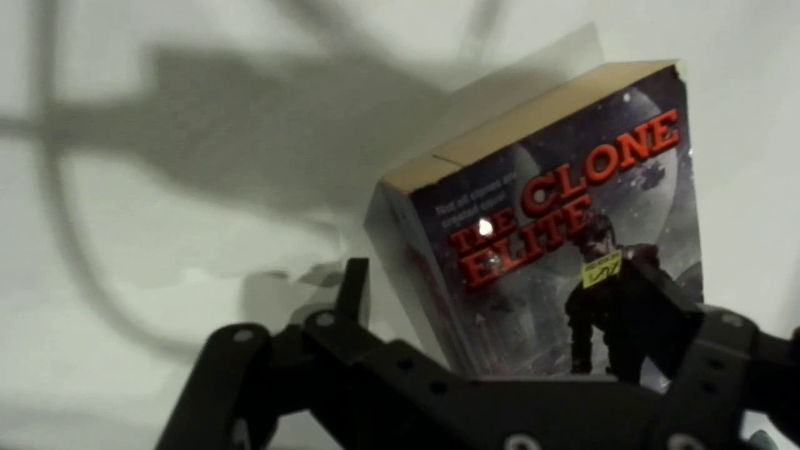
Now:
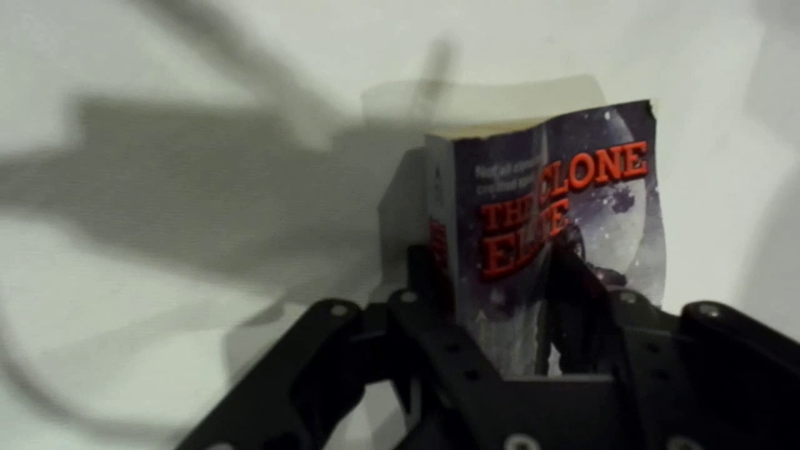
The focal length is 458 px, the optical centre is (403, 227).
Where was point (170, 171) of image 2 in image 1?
[311, 144]
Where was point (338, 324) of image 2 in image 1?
on the gripper
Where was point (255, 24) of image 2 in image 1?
[386, 19]
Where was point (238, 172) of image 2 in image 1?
[362, 147]
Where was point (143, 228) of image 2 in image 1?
[288, 190]
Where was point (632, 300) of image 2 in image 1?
on the gripper
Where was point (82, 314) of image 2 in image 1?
[241, 255]
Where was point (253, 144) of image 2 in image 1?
[376, 124]
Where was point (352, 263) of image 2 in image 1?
hidden
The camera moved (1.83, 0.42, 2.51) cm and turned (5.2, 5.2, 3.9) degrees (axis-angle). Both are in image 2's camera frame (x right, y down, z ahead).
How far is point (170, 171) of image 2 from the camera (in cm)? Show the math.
Same point in image 1: (311, 144)
Lens distortion: small
With the camera's turn undone = (311, 144) rotated by (-5.2, -5.2, -3.9) degrees = (264, 193)
Parallax in x = 264 - 170 = 94 px
Pixels from centre = 264 - 403 = -139 px
Depth = (focal length * move right - pixels from centre * move ahead) / parallax = (458 * 1.83 - (-139) * 2.51) / 94 = (838.14 - (-348.89)) / 94 = 1187.03 / 94 = 12.6 cm
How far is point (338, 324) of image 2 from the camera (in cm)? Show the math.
Same point in image 1: it moves with the camera, so can't triangulate
Depth by eye ~ 11.1 cm
